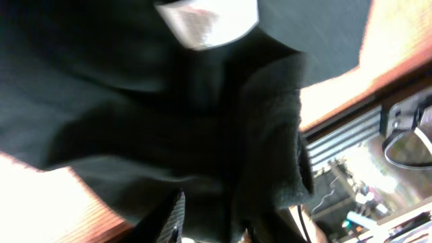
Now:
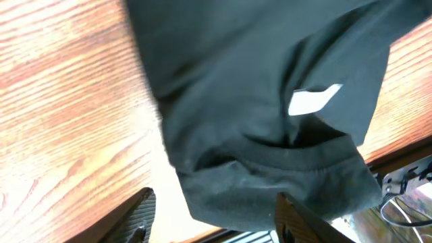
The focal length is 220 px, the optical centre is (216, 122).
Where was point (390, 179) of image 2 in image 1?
[399, 111]
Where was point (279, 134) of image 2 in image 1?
[217, 76]
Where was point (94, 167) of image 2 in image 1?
out of view
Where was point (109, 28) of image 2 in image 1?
out of view
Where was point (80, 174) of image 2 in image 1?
out of view
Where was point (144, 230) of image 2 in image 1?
on the gripper
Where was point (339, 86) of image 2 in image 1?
out of view
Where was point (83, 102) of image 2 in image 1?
out of view
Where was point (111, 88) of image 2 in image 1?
out of view
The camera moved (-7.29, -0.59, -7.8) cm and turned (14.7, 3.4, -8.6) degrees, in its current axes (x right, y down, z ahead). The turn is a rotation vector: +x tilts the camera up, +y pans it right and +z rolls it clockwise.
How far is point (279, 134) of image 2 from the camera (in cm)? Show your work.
Same point in image 1: (217, 76)
Lens distortion: small
Corrected for the turn = (217, 76) rotated by (-14.7, -3.4, 8.6) degrees = (207, 133)
Parallax in x = 207 - 279 = -72 px
Pixels from centre = 207 - 216 = -9 px
Depth = (focal length * move right - pixels from centre * move ahead) / parallax = (220 * (-7.29) - (-9) * (-7.8)) / (-72) = (-1603.8 - 70.2) / (-72) = -1674 / (-72) = 23.2 cm
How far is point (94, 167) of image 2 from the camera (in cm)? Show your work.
Same point in image 1: out of view, so can't triangulate
Depth by eye: about 21.8 cm
